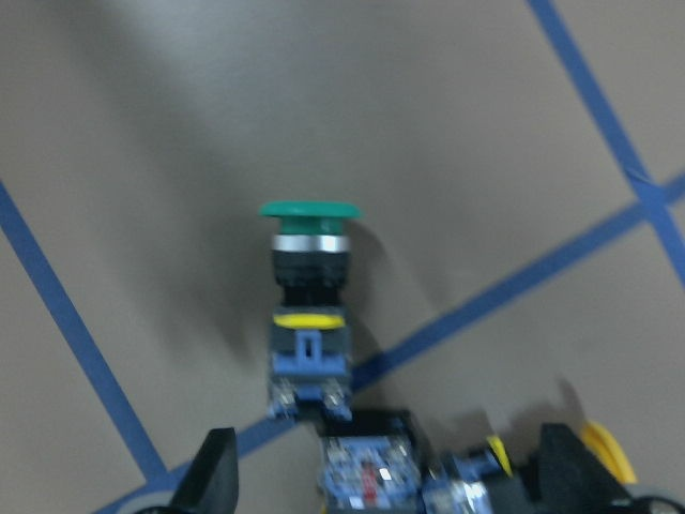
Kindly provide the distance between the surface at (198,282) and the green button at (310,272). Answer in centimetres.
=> Approx. 5.1cm.
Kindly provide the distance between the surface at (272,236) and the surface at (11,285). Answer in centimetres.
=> Approx. 10.9cm.
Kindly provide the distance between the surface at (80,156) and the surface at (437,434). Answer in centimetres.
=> Approx. 19.0cm.
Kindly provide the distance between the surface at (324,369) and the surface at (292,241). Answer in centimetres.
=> Approx. 5.1cm.
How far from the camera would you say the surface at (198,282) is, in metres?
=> Approx. 0.208m.
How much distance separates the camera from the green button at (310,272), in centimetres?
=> Approx. 19.1cm.
